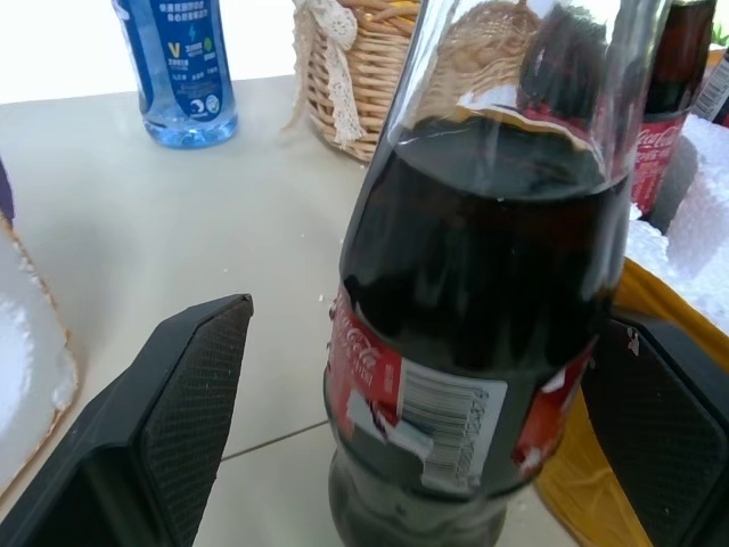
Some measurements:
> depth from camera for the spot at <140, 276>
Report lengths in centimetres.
About 24.0 centimetres
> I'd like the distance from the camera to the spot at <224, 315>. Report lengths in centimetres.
About 8.6 centimetres
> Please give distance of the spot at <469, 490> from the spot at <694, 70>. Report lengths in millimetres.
About 140 millimetres
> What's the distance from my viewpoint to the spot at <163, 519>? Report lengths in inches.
About 2.4 inches
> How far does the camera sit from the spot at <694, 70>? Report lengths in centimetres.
About 13.5 centimetres
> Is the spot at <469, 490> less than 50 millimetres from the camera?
Nope
